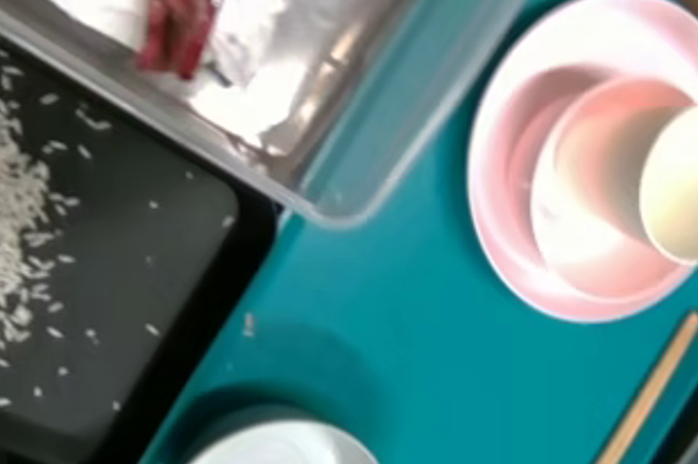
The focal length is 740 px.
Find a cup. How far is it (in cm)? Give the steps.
Pixel: (662, 164)
Edges: (624, 231), (695, 102)
Size in the image = sqrt((695 - 624)^2 + (231 - 102)^2) = 147 px
True size: about 6.7 cm
Distance from the camera = focal length * true size / size in the image = 740 * 6.7 / 147 = 33.7 cm
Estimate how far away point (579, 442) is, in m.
0.478
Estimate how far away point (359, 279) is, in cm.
39.9
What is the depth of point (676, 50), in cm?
41.5
